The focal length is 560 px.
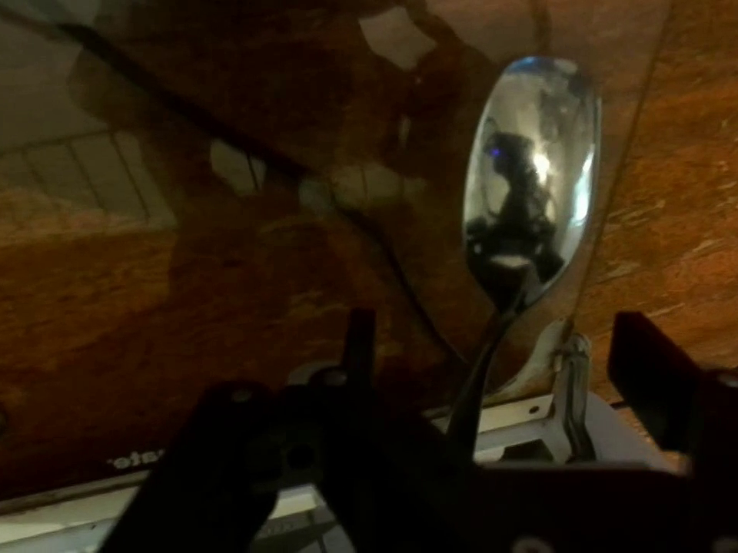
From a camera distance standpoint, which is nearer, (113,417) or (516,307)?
(516,307)

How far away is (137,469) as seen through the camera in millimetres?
182

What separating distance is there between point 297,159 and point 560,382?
12.5cm

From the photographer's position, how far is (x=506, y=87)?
0.429 feet

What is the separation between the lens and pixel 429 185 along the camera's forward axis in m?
0.185

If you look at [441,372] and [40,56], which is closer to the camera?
[40,56]

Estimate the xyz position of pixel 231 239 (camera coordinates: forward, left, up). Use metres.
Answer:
(0.176, 0.043, 0.012)

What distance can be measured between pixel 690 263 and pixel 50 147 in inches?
9.67

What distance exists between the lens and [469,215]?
14.2 cm

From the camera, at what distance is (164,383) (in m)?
0.198

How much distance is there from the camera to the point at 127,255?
6.70 inches

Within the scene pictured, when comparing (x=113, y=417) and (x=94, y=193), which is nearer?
(x=94, y=193)

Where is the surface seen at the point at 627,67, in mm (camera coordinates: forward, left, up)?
(184, -85, 69)

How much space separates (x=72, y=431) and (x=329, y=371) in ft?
0.409

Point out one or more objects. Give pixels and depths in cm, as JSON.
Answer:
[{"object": "silver spoon", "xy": [534, 169], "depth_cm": 13.6}]

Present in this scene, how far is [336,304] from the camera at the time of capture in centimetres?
20.1

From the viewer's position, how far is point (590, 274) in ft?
0.760

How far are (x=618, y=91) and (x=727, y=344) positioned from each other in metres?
0.172
